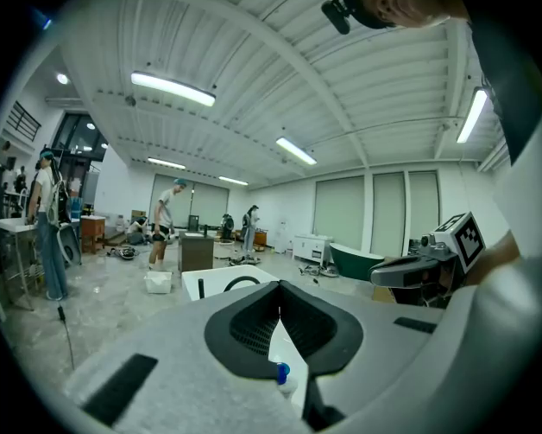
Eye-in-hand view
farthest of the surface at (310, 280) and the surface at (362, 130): The surface at (310, 280)
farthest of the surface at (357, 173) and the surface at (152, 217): The surface at (152, 217)
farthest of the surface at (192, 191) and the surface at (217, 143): The surface at (192, 191)
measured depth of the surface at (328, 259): 10.8 ft
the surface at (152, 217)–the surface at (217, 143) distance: 13.7 ft
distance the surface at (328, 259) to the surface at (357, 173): 8.2 ft
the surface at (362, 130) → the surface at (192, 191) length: 20.3 ft
